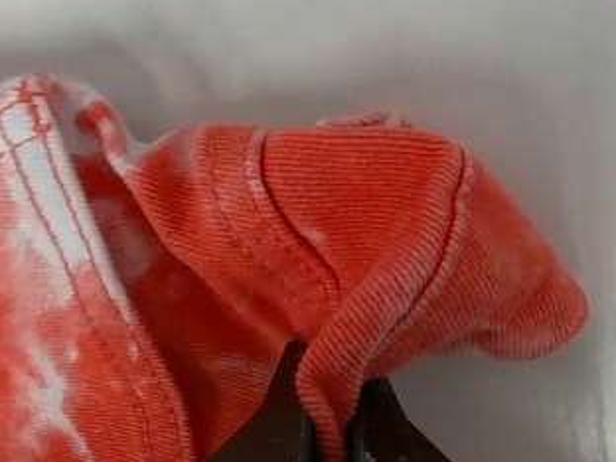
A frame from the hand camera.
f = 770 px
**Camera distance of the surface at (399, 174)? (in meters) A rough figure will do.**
0.12 m

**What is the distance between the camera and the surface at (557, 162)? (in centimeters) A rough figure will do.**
14 cm

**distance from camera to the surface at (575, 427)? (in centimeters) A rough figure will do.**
15 cm

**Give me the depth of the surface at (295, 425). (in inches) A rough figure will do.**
4 in

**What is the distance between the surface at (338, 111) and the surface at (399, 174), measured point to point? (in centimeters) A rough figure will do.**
3 cm

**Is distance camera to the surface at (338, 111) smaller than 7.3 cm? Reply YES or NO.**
NO

